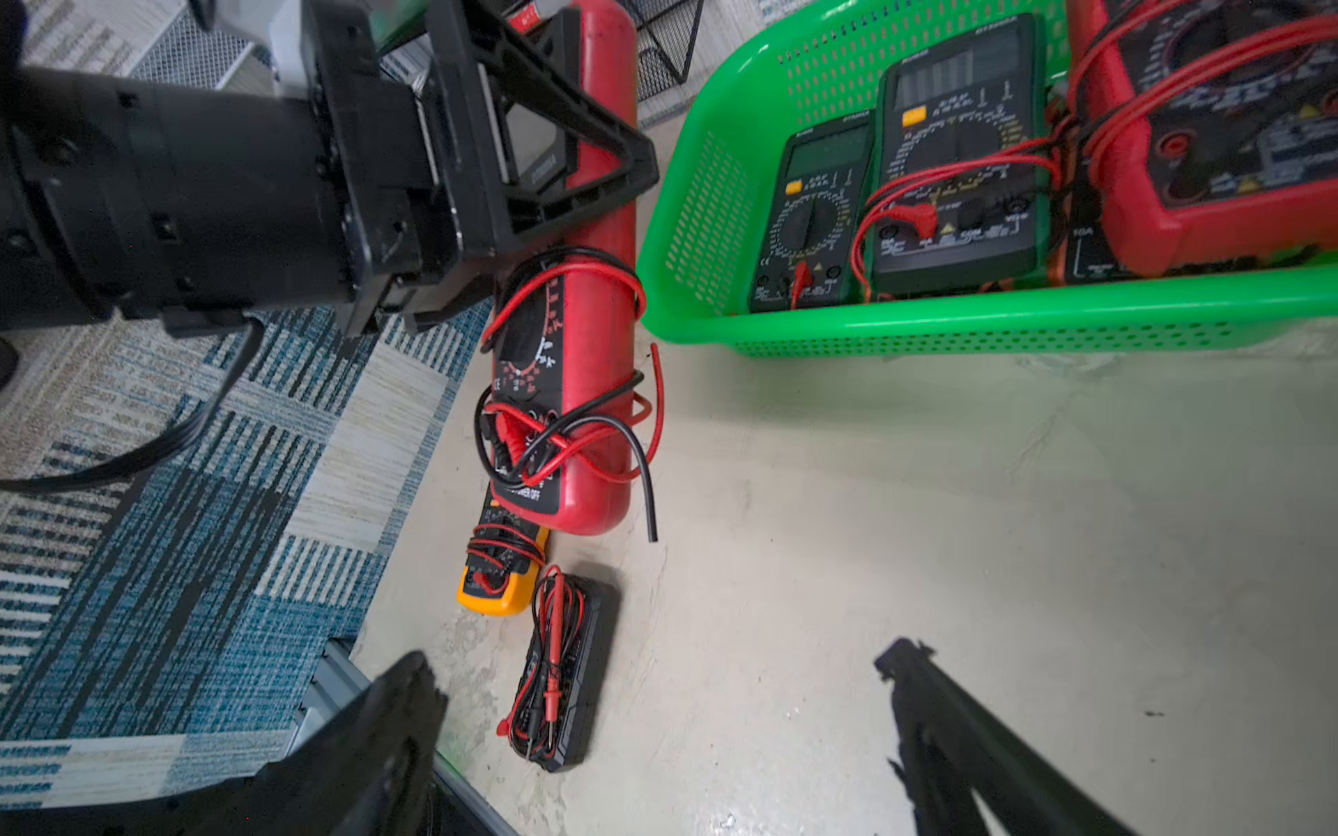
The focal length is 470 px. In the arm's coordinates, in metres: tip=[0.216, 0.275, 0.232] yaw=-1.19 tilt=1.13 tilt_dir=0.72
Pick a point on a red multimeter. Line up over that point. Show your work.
Red multimeter: at (598, 327)
Spot straight below the gripper: (899, 715)
Gap right in the image ~ -0.026 m
Gap up in the image ~ 0.101 m
Image right, in the arm's axes = (cos(yaw), sin(yaw)) = (cos(-1.19), sin(-1.19)) = (0.372, -0.928)
Image up, in the arm's axes = (-sin(yaw), cos(yaw)) = (0.928, 0.372)
Move = gap right * image right + gap up * image up = -0.026 * (0.372, -0.928) + 0.101 * (0.928, 0.372) = (0.084, 0.062) m
New position = tip + move = (0.216, 0.275) + (0.084, 0.062) = (0.300, 0.337) m
Distance to move = sqrt(0.084**2 + 0.062**2) = 0.104 m
Lined up already (within 0.02 m)? 0.104 >= 0.02, so no
